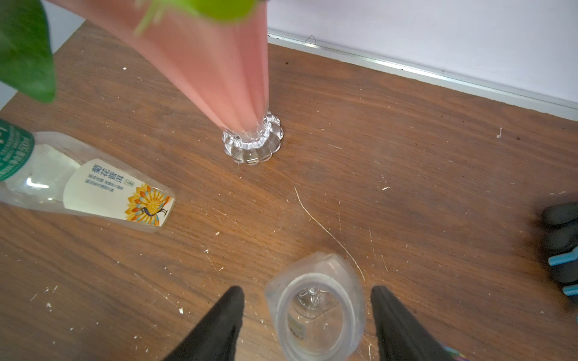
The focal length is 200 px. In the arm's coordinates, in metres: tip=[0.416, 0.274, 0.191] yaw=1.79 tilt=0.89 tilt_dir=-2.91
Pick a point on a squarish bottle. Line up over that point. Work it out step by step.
Squarish bottle: at (59, 176)
Where the gripper would land: (300, 286)
Error right in the picture ≈ -0.194 m
Error up in the picture ≈ 0.075 m
Picture right, in the arm's axes = (cos(yaw), sin(yaw)) = (cos(1.79), sin(1.79)) = (-0.217, 0.976)
Picture up, in the arm's axes = (-sin(yaw), cos(yaw)) = (-0.976, -0.217)
Move = error right * picture right + error up * picture up = -0.194 * (-0.217, 0.976) + 0.075 * (-0.976, -0.217) = (-0.031, -0.206) m
Goal = tip + move = (0.416, 0.274) + (-0.031, -0.206) = (0.385, 0.068) m
Distance to move = sqrt((-0.031)^2 + (-0.206)^2) = 0.208 m
Lined up before moving (within 0.02 m)? 0.208 >= 0.02, so no
